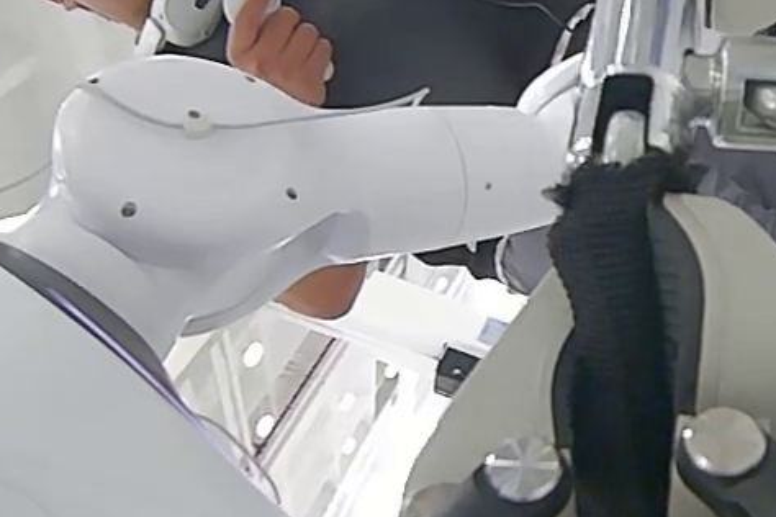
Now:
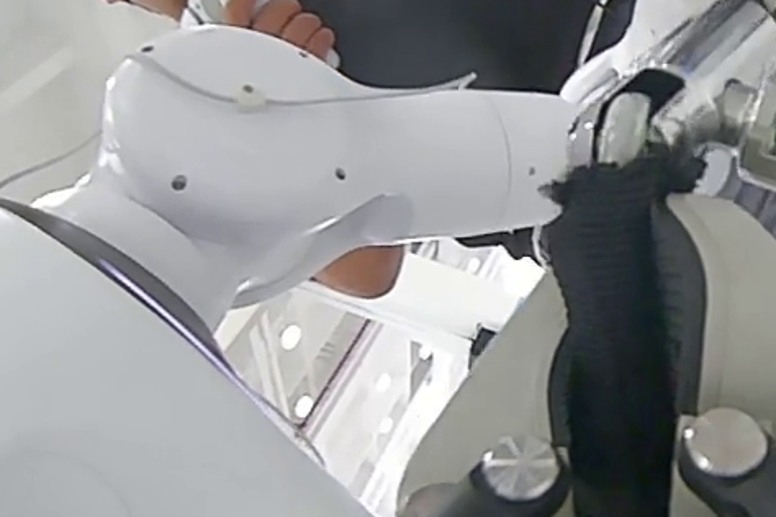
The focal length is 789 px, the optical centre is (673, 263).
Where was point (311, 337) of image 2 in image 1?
[274, 355]
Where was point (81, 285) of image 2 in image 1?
[29, 314]
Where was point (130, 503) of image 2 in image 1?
out of view
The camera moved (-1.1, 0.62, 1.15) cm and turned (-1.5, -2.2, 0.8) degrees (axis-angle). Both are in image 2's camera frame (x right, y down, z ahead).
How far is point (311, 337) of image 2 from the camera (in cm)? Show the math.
In image 1: (274, 355)
Lens distortion: small
Without the rotation = (274, 355) rotated by (1.5, 2.2, -0.8) degrees = (314, 338)
Parallax in x = 314 − 311 = 3 px, too small to triangulate
Estimated depth ≈ 456.5 cm
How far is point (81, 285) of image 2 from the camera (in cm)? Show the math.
In image 1: (29, 314)
Lens distortion: too large to triangulate
Estimated depth ≈ 25.4 cm
